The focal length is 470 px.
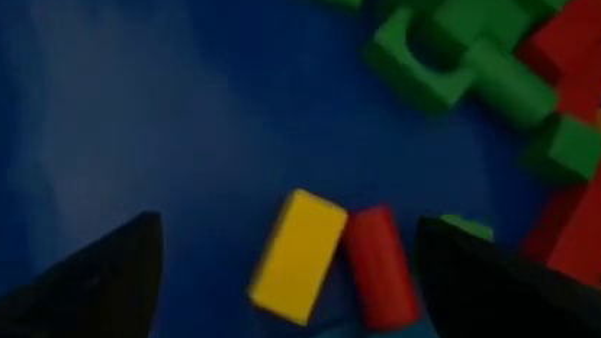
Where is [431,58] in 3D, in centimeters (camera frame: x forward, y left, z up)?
(29.0, -7.8, 6.6)

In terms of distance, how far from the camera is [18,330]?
2.15 inches

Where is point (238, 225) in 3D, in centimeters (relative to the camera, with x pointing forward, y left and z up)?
(26.1, 3.5, -3.1)

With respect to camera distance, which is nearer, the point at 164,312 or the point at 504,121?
the point at 164,312

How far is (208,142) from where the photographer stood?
264 mm

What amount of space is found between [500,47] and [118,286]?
269mm

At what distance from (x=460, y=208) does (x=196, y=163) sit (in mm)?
160

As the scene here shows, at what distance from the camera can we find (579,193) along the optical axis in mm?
283

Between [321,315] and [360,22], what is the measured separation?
0.584 ft

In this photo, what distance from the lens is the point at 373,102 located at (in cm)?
29.4

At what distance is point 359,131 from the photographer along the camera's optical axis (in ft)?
0.95

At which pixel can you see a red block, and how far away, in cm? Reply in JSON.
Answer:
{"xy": [381, 270], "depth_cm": 24.2}

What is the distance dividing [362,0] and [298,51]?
49 millimetres

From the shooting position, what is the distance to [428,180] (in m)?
0.29

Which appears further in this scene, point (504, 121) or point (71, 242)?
point (504, 121)

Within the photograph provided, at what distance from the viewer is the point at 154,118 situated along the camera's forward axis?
25.8 centimetres

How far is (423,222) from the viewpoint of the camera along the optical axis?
0.11 metres

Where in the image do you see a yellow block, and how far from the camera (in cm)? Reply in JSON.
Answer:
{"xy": [299, 257], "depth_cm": 23.5}
